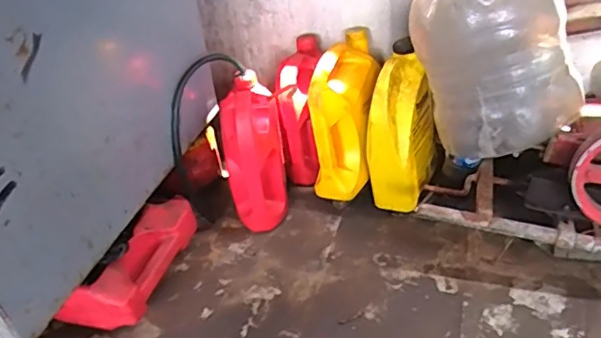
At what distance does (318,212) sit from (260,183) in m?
0.173

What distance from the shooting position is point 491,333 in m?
0.914

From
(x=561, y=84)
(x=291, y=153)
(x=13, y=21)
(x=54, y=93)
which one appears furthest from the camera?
(x=291, y=153)

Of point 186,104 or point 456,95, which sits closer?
point 456,95

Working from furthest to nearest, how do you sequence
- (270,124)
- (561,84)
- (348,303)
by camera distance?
(270,124) → (348,303) → (561,84)

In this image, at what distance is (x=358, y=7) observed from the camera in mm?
1126

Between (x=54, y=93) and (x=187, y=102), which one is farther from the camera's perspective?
(x=187, y=102)

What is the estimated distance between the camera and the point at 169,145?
3.432 feet

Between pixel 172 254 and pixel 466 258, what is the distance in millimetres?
562

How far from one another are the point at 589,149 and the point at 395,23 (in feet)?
1.558

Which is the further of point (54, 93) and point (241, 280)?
point (241, 280)

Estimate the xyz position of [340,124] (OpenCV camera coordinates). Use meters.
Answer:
(0.080, -0.089, 1.099)

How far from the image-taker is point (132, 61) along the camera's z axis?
3.106ft

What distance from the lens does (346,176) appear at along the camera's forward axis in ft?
3.726

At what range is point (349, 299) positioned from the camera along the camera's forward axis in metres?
1.003

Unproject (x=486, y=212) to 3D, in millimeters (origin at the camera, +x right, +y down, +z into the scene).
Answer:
(319, 75, 943)

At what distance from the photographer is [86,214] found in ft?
2.779

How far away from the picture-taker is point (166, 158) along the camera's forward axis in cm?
103.4

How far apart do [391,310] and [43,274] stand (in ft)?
1.871

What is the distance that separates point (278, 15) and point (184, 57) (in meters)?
0.258

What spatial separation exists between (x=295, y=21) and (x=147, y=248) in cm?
56.9

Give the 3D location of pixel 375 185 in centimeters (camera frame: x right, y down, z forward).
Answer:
(15.6, 3.4, 113.9)

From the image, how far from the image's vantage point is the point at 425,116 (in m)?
1.116
